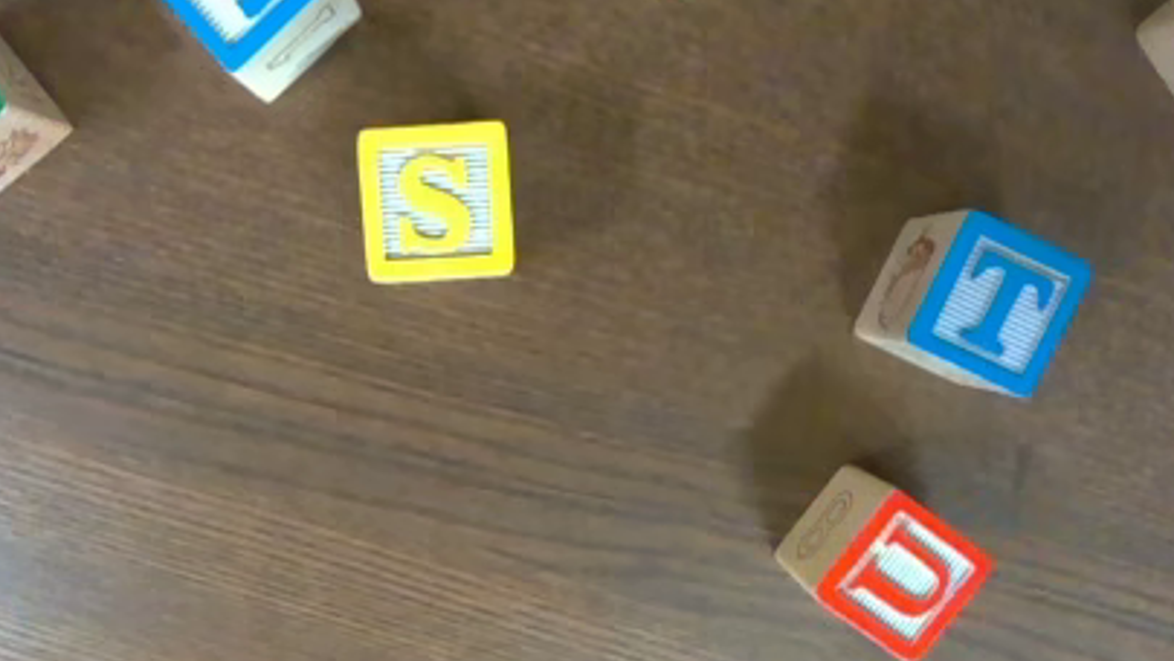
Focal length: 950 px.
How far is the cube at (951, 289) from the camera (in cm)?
20.4
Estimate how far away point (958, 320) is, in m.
0.196
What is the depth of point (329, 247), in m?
0.222
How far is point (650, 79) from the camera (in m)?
0.216
